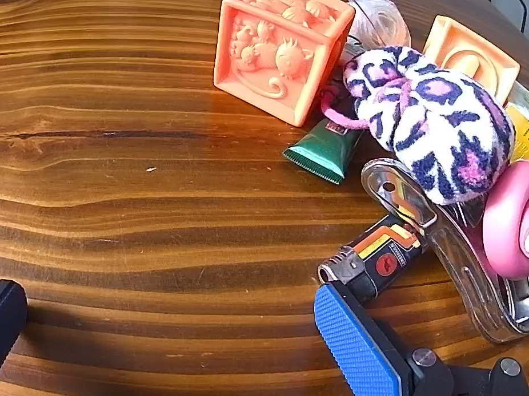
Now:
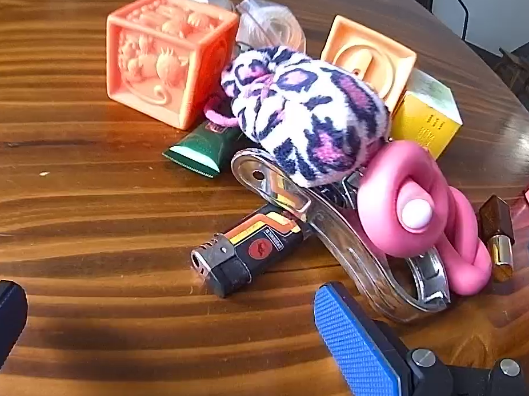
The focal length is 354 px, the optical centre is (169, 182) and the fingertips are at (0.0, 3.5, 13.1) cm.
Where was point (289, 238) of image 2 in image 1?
[410, 254]
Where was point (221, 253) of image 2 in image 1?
[351, 269]
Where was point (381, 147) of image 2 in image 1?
[506, 167]
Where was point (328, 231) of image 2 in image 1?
[447, 249]
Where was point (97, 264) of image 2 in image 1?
[219, 277]
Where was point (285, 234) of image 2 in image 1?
[407, 249]
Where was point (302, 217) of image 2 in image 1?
[422, 231]
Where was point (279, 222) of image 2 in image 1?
[402, 236]
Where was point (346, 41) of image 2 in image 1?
[455, 45]
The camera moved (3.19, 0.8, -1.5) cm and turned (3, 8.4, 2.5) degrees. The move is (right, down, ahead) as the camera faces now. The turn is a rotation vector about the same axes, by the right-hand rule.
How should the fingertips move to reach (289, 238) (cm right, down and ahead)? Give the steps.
In image 1: (410, 254)
Lens distortion: too large to triangulate
Estimated depth ≈ 14.7 cm
Right of the camera ≈ 5.2 cm
Down from the camera ≈ 2.4 cm
From the fingertips = (right, down, depth) − fingertips = (5.2, 2.4, 14.7) − (0.0, 3.5, 13.1) = (5.2, -1.1, 1.6) cm
Would the fingertips close on that exact spot? no
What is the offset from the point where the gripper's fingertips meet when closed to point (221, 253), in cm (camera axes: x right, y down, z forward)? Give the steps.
In image 1: (351, 269)
Lens distortion: too large to triangulate
Estimated depth ≈ 13.8 cm
Right of the camera = (x − centre x) × depth ÷ focal length = (221 − 169) × 13.8 ÷ 354 = 2.0 cm
Down from the camera = (y − centre y) × depth ÷ focal length = (253 − 182) × 13.8 ÷ 354 = 2.8 cm
From the fingertips = (right, down, depth) − fingertips = (2.0, 2.8, 13.8) − (0.0, 3.5, 13.1) = (2.0, -0.7, 0.7) cm
Would the fingertips close on that exact spot? maybe
